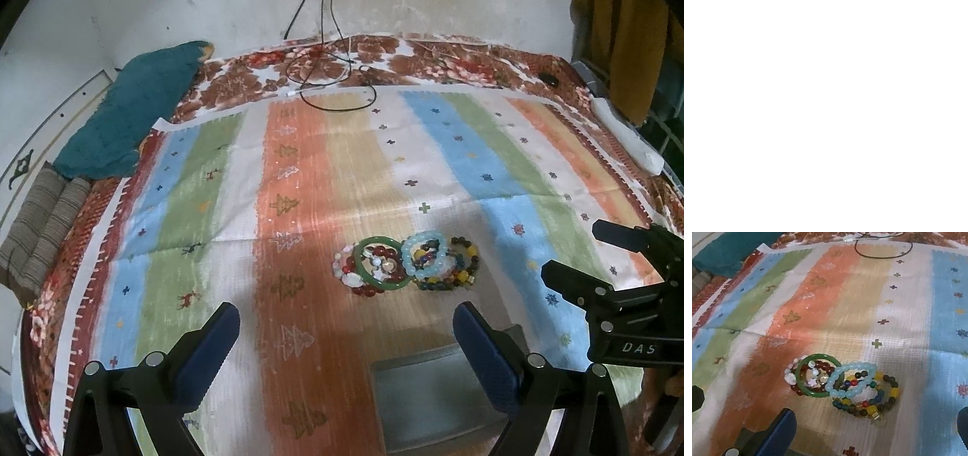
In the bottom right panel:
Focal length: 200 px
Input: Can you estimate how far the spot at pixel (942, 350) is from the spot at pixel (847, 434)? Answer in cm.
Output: 19.4 cm
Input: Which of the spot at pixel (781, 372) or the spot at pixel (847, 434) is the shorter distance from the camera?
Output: The spot at pixel (847, 434)
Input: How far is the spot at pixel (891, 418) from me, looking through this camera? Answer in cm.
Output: 24.5 cm
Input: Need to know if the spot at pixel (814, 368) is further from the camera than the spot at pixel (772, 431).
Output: Yes
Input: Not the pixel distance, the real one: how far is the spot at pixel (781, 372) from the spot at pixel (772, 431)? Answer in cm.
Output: 25.6 cm
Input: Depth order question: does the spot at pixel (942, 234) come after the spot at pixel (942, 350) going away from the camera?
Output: Yes
